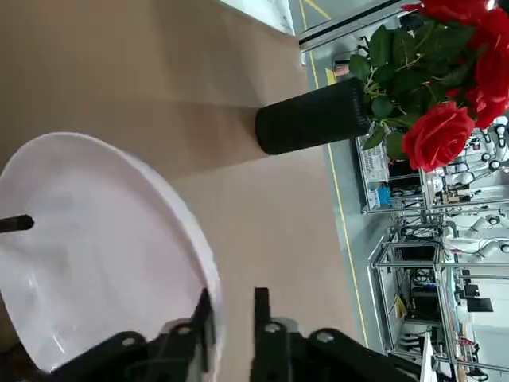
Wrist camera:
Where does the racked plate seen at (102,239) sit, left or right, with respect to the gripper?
left

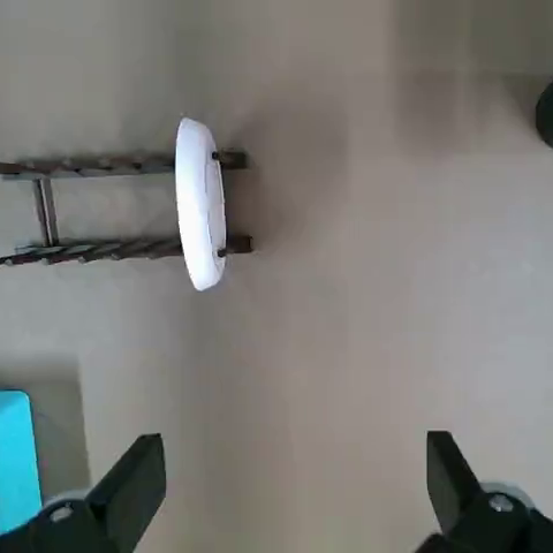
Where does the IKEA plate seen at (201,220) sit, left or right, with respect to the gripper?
left

